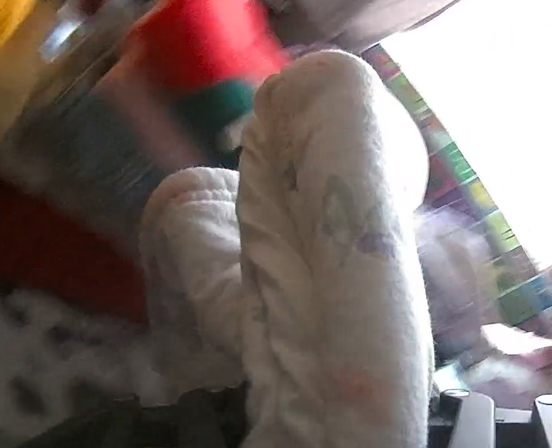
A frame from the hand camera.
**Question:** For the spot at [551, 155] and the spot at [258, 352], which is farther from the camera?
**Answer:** The spot at [551, 155].

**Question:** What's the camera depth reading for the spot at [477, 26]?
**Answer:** 1.552m.

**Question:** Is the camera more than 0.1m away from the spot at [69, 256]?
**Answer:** Yes.

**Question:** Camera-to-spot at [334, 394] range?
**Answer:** 0.078m.

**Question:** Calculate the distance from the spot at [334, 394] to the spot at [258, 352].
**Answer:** 0.021m.

